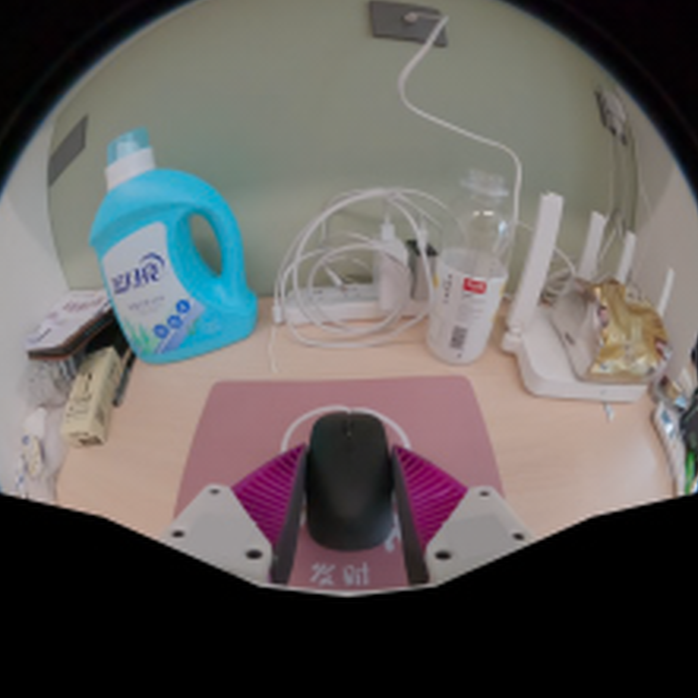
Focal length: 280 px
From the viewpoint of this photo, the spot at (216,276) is 0.284 metres away.
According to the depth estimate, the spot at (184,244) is 0.230 metres from the camera.
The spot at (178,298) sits 0.242 metres from the camera.
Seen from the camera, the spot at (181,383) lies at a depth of 0.263 metres.
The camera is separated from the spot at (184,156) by 0.234 metres.
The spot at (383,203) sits 0.294 metres from the camera.
